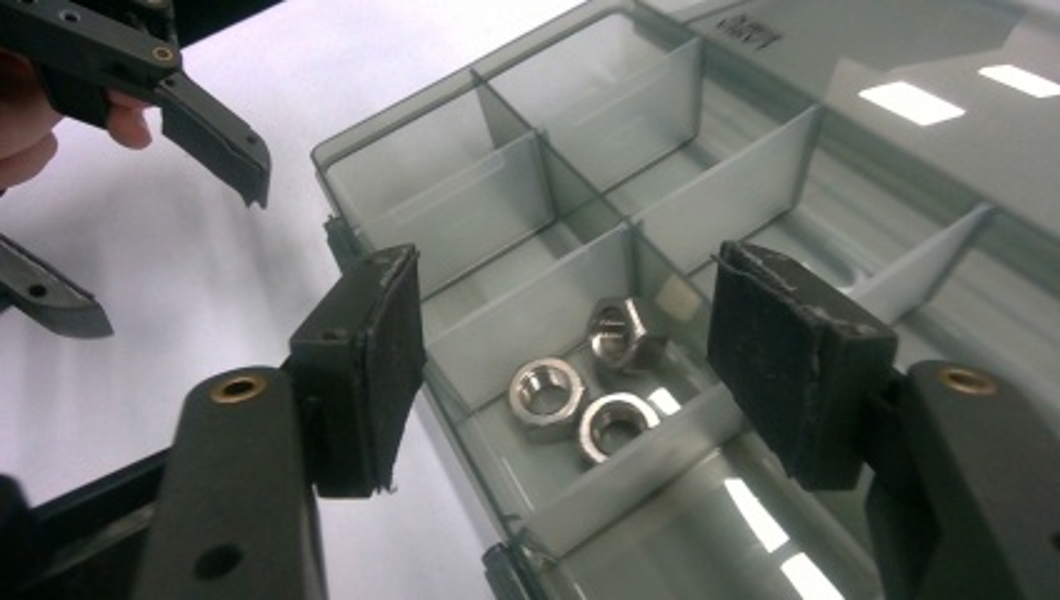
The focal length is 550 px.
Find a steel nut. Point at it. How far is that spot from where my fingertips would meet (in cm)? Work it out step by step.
Where the fingertips would meet: pixel (572, 331), depth ≈ 11.2 cm
Steel nut: pixel (628, 321), depth ≈ 15.6 cm
Forward = object depth - fingertip depth = 15.6 - 11.2 = 4.4 cm
Right of the fingertips ≈ 2.0 cm
Down from the fingertips ≈ 0.0 cm
Straight-line distance = sqrt(forward^2 + right^2 + down^2) = sqrt(4.4^2 + 2.0^2 + 0.0^2) = 4.8 cm
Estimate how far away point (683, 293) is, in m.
0.133
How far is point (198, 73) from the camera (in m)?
0.332
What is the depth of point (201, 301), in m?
0.219
